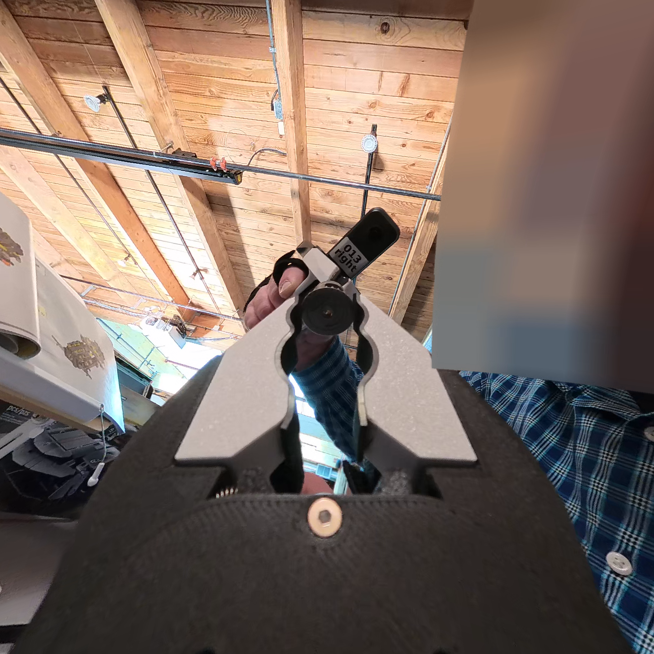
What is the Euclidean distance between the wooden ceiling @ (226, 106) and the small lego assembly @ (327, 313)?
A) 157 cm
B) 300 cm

B

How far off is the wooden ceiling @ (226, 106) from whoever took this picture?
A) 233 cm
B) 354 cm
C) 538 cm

A

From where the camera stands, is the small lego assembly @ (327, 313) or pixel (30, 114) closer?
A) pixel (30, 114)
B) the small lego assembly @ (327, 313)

B

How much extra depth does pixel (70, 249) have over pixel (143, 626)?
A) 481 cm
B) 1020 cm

A

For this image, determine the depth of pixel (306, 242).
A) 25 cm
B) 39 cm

A

